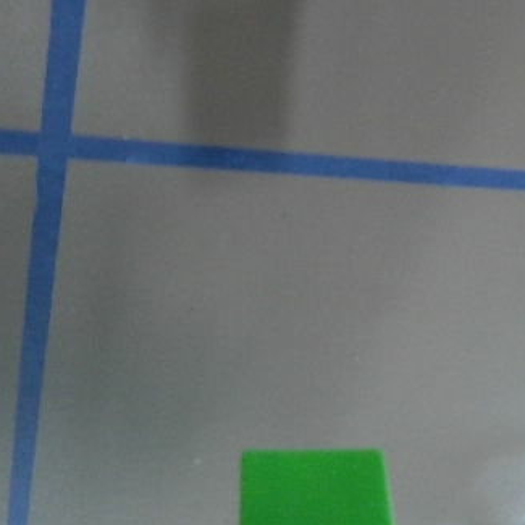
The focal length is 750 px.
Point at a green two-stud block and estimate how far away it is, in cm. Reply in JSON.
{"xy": [312, 514], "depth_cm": 15.6}
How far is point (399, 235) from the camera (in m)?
0.326
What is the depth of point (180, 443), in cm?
38.3
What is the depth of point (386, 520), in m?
0.155
